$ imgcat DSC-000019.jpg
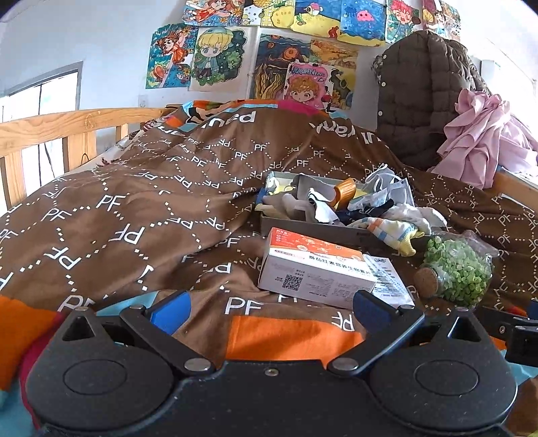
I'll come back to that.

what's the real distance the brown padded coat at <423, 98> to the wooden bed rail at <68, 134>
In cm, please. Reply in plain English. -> The 3D distance between the brown padded coat at <423, 98> and the wooden bed rail at <68, 134> comes to 115.4 cm.
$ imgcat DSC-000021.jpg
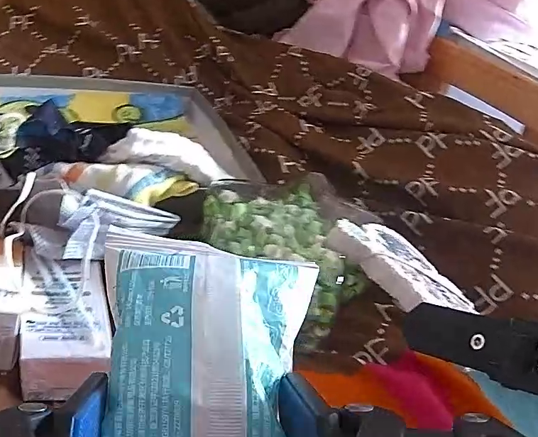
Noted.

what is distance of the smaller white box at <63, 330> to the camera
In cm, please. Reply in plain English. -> The smaller white box at <63, 330> sits 28.2 cm from the camera.
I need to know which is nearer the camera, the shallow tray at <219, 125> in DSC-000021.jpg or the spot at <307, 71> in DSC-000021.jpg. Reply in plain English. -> Checking the shallow tray at <219, 125> in DSC-000021.jpg against the spot at <307, 71> in DSC-000021.jpg, the one with less depth is the shallow tray at <219, 125> in DSC-000021.jpg.
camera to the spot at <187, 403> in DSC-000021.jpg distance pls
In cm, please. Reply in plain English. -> The spot at <187, 403> in DSC-000021.jpg sits 12.9 cm from the camera.
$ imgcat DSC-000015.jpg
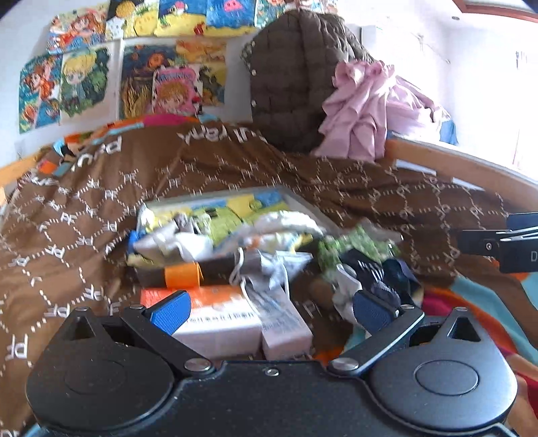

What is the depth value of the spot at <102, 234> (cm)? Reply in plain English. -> The depth at the spot at <102, 234> is 41.6 cm.
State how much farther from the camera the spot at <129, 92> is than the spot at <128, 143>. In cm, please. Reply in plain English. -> Taking the spot at <128, 143> as the reference, the spot at <129, 92> is farther away by 25.9 cm.
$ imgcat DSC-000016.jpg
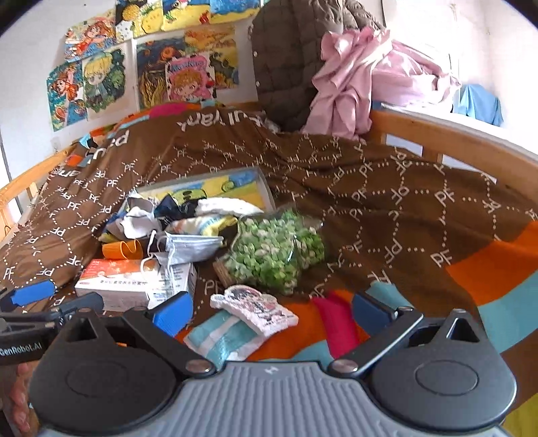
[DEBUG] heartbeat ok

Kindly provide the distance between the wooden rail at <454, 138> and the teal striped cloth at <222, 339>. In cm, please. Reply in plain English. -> The wooden rail at <454, 138> and the teal striped cloth at <222, 339> sit about 51.5 cm from each other.
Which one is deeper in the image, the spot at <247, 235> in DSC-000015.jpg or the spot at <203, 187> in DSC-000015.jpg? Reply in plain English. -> Depth comparison of the spot at <203, 187> in DSC-000015.jpg and the spot at <247, 235> in DSC-000015.jpg: the farther is the spot at <203, 187> in DSC-000015.jpg.
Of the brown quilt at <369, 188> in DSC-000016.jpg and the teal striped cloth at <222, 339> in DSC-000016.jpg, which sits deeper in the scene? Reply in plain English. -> In terms of distance to the camera, between the brown quilt at <369, 188> in DSC-000016.jpg and the teal striped cloth at <222, 339> in DSC-000016.jpg the larger belongs to the brown quilt.
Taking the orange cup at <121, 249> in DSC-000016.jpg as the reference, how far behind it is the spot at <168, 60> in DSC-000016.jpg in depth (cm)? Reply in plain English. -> The spot at <168, 60> in DSC-000016.jpg is more remote from the camera than the orange cup at <121, 249> in DSC-000016.jpg by 61.4 cm.
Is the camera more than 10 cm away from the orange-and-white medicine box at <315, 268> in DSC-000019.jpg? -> Yes.
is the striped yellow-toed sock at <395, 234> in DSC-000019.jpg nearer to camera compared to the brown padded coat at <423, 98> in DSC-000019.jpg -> Yes.
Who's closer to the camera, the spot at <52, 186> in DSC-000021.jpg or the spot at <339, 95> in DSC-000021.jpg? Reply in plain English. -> In the comparison between the spot at <52, 186> in DSC-000021.jpg and the spot at <339, 95> in DSC-000021.jpg, the closer to the camera is the spot at <52, 186> in DSC-000021.jpg.
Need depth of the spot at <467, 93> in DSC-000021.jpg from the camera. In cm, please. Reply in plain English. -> In camera coordinates, the spot at <467, 93> in DSC-000021.jpg has a depth of 66.5 cm.
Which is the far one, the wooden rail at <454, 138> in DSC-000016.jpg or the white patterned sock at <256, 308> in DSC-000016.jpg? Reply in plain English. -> From the camera's viewpoint, the farther of the wooden rail at <454, 138> in DSC-000016.jpg and the white patterned sock at <256, 308> in DSC-000016.jpg is the wooden rail.
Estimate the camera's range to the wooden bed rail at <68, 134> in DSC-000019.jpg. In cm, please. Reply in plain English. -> Looking through the camera, the wooden bed rail at <68, 134> in DSC-000019.jpg is about 37.5 cm away.
